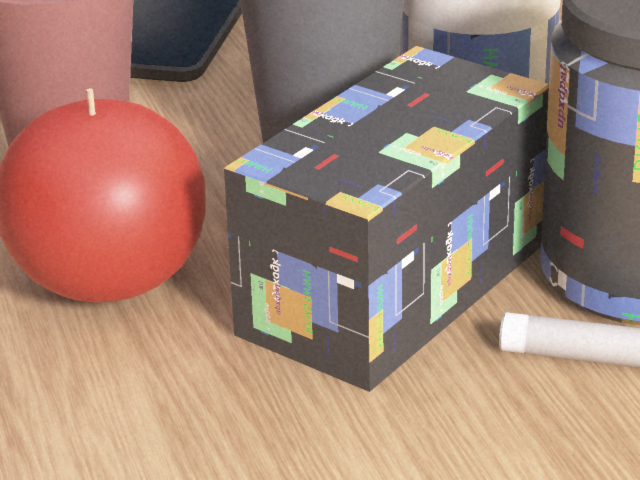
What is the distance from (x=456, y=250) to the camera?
2.180ft

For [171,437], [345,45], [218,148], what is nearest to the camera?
[171,437]

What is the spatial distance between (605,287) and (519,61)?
0.511 ft

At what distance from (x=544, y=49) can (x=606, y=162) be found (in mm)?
163

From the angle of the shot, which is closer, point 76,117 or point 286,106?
point 76,117

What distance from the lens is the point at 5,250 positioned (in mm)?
735

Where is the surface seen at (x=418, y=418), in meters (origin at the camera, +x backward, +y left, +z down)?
(-0.629, -0.035, 0.064)

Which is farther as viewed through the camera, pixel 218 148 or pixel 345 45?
pixel 218 148

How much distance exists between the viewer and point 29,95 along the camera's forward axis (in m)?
0.749

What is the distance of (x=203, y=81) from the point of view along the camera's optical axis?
0.867 metres

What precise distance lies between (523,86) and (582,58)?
0.054 m

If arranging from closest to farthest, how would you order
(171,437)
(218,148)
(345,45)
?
(171,437)
(345,45)
(218,148)

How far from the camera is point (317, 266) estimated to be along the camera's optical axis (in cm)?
63.0

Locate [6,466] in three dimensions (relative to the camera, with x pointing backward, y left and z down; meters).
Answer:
(-0.611, 0.110, 0.079)

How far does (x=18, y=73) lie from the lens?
2.441 ft

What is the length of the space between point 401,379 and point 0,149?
25.9cm

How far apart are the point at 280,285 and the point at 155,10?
31.6 cm

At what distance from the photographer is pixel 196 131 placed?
0.822 metres

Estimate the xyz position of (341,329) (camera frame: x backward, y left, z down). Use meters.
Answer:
(-0.637, -0.008, 0.033)

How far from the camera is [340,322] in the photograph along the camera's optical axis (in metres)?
0.635

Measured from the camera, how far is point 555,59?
2.127 ft

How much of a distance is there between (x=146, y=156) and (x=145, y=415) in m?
0.099
